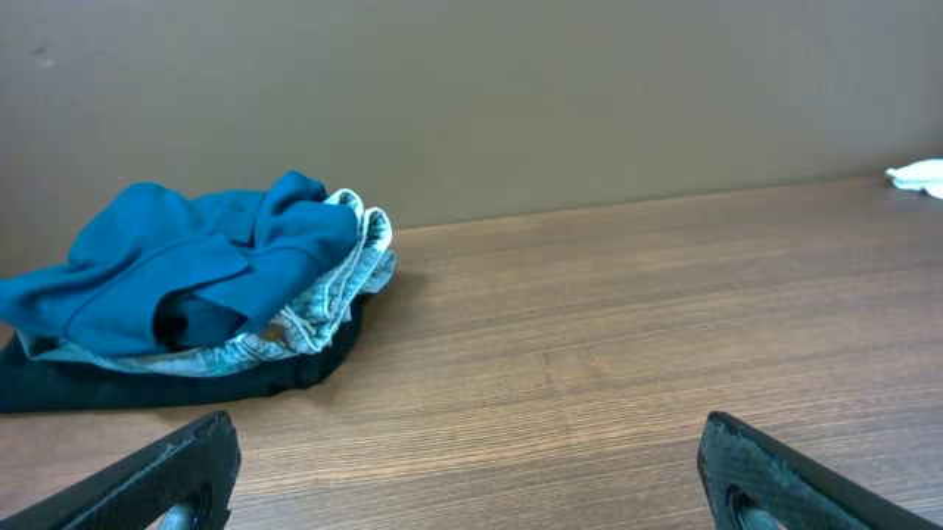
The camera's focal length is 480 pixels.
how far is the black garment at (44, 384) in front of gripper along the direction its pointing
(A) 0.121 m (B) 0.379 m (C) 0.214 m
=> (C) 0.214 m
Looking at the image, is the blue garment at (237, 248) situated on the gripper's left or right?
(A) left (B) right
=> (A) left
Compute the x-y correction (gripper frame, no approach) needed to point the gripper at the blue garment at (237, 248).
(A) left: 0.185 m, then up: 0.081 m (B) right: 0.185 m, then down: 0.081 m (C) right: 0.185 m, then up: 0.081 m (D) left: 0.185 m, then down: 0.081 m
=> (D) left: 0.185 m, then down: 0.081 m
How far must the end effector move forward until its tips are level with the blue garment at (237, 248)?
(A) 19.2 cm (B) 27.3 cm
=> (B) 27.3 cm
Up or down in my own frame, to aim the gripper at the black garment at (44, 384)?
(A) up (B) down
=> (B) down
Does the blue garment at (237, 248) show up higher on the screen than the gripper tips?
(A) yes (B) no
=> (A) yes
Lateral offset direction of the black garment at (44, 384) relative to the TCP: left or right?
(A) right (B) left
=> (B) left
